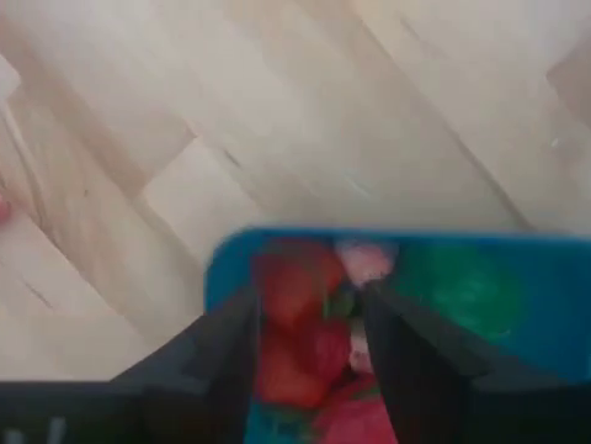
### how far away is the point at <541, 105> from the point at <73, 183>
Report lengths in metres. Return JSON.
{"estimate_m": 0.227}

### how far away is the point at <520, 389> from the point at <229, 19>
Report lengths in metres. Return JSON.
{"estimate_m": 0.185}

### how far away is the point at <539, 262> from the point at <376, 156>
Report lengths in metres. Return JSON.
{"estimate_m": 0.092}

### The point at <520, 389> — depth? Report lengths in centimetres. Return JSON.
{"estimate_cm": 5.1}

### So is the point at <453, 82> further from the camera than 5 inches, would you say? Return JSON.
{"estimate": true}

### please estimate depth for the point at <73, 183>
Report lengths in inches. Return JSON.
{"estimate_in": 7.6}

